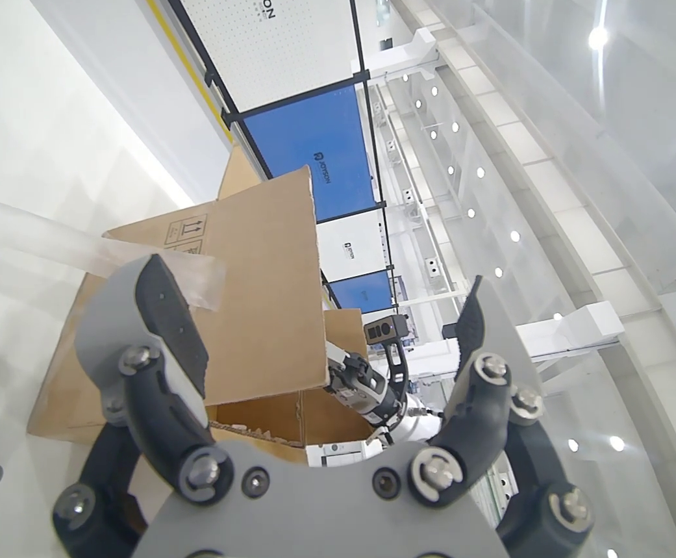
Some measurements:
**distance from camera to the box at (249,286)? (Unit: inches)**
9.9 inches.

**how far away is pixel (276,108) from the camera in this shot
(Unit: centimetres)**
233.2 centimetres.

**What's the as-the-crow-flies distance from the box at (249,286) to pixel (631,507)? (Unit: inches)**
262.9 inches.

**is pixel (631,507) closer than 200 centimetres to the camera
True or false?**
False.

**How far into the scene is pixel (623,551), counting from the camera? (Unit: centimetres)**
434.7 centimetres.

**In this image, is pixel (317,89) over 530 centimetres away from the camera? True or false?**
False.

